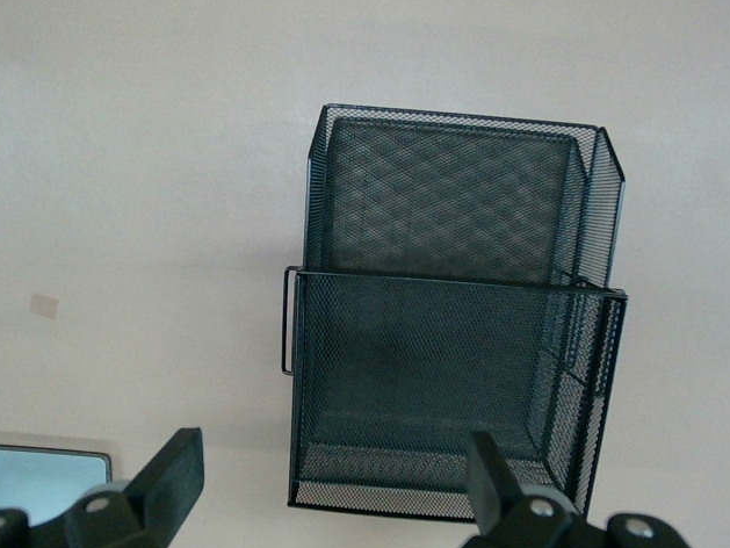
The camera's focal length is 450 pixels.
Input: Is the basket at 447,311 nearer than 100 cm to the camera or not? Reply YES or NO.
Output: YES.
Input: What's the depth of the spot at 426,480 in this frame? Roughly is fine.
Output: ~40 cm.
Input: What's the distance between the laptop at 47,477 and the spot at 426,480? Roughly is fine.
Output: ~46 cm.
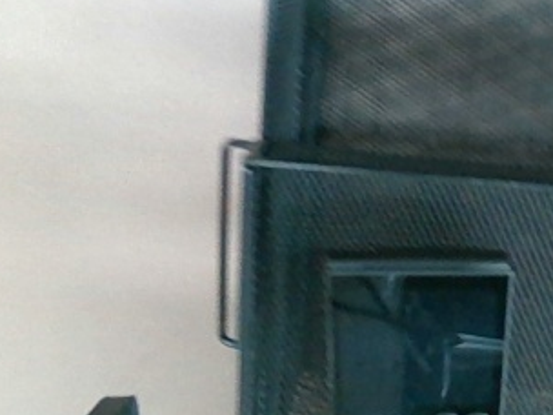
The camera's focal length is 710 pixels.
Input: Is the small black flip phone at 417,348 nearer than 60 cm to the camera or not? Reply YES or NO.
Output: YES.
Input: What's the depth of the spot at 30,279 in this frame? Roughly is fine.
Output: ~47 cm.
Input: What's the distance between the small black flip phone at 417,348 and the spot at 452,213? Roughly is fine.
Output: ~6 cm.
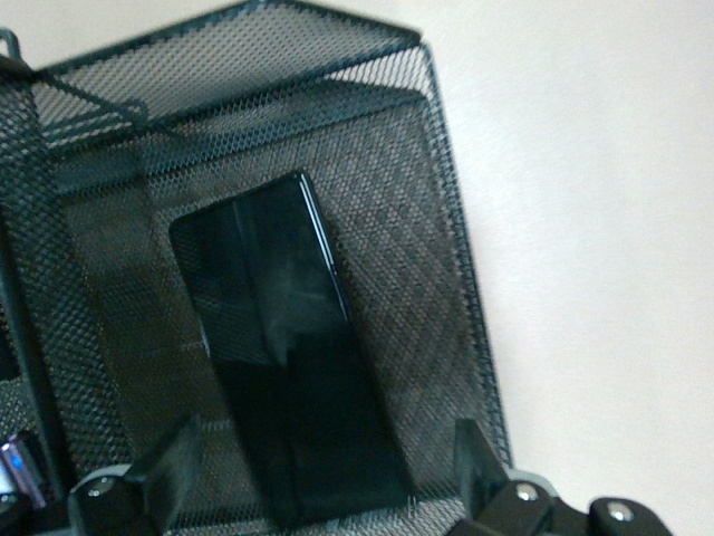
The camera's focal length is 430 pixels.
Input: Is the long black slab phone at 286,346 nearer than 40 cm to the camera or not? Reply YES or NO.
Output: YES.
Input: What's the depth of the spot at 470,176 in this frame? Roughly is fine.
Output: ~25 cm.
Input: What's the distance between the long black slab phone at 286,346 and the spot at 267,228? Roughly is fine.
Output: ~6 cm.
